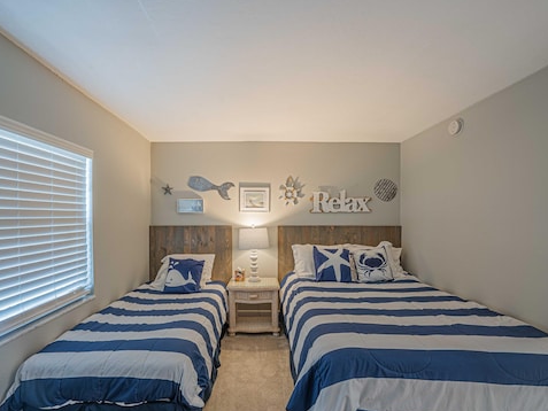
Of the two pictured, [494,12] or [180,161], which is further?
[180,161]

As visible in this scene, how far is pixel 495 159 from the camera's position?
7.90 ft

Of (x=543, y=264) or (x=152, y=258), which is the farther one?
(x=152, y=258)

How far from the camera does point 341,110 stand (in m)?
2.64

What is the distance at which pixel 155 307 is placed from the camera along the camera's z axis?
2330mm

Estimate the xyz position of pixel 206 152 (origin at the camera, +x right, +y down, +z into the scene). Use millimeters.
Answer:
(-882, -674, 3555)

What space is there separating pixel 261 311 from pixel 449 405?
2.14 metres

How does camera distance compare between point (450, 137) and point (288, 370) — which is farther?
point (450, 137)

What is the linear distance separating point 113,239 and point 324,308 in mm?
2044

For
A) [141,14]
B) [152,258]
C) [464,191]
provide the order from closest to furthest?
[141,14] → [464,191] → [152,258]

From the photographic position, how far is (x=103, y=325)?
1.93 meters

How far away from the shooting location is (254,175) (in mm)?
3585

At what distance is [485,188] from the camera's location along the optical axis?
2495 millimetres

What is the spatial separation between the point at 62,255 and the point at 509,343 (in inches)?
116

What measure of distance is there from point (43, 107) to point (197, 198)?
6.34 feet

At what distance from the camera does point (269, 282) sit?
3.24 m

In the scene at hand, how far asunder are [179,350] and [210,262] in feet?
5.49

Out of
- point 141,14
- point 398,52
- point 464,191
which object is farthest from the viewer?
point 464,191

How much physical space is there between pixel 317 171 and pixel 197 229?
1.72 metres

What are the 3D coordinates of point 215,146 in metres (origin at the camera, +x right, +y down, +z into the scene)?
(-0.77, -0.75, 3.57)

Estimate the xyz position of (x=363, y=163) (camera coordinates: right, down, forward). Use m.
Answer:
(1.15, -0.53, 3.74)

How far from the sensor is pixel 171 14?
1366 millimetres

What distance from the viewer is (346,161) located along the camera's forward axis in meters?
3.72
